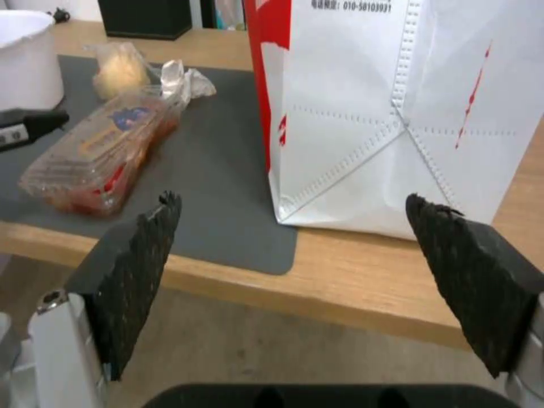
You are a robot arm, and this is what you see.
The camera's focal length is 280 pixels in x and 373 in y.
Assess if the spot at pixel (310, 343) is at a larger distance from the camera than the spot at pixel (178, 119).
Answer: yes
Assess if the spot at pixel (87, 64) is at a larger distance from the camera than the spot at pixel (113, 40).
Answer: no
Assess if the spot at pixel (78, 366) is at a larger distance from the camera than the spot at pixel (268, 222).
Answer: no
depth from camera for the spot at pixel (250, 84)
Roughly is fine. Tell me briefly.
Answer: Estimated at 53 centimeters.
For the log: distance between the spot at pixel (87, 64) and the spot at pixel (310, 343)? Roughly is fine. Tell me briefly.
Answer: Somewhere around 86 centimeters.
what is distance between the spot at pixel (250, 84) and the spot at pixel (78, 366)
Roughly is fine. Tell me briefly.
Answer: Somewhere around 51 centimeters.
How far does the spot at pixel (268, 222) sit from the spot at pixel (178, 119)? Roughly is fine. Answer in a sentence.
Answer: I get 23 centimeters.
